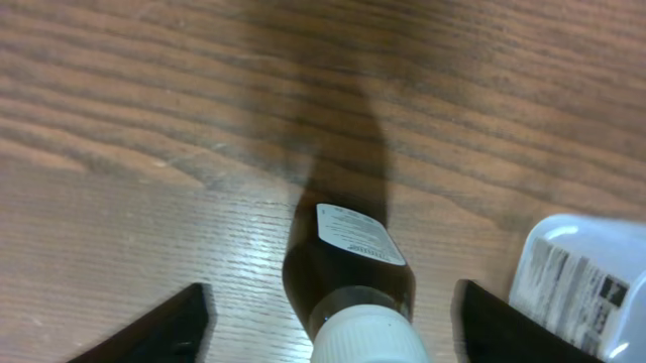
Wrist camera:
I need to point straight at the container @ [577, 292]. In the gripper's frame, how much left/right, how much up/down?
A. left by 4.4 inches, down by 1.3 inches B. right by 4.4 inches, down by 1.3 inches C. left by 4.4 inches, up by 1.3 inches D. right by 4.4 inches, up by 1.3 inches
B. right by 4.4 inches, down by 1.3 inches

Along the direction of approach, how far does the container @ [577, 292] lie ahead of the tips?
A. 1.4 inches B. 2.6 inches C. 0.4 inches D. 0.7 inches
A. 1.4 inches

